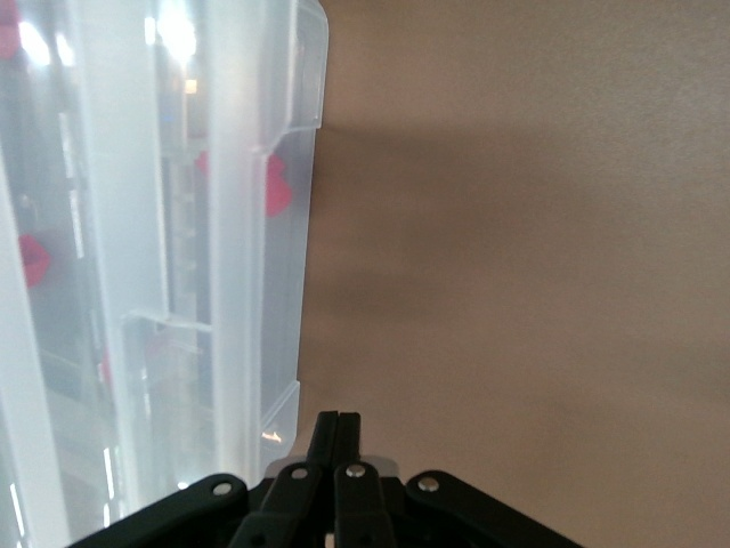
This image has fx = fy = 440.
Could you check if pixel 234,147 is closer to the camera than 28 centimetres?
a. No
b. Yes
b.
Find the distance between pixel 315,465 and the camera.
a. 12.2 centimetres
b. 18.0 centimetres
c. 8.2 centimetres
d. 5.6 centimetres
a.
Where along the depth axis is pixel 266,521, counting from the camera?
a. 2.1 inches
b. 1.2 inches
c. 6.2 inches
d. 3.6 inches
d.
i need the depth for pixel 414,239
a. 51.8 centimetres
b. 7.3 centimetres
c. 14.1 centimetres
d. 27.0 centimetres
d.
